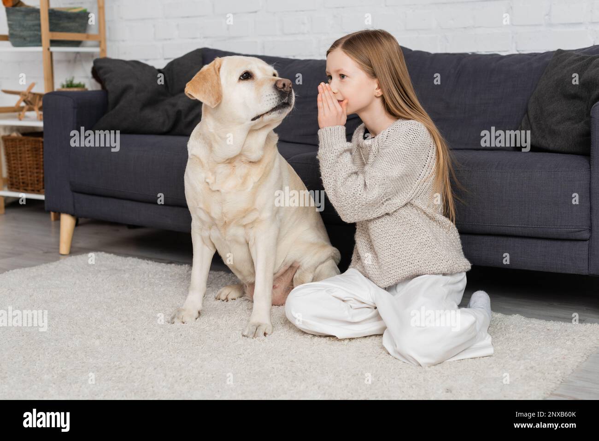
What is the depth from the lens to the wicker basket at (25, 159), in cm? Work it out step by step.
Opposite edges: (24, 133), (24, 192)
Actual span across the view ≈ 35.7 cm
Span in the image = 192 − 133 = 59 px
Focal length ≈ 630 px
Depth = focal length × actual span ÷ span in the image = 630 × 35.7 ÷ 59 = 381.2 cm
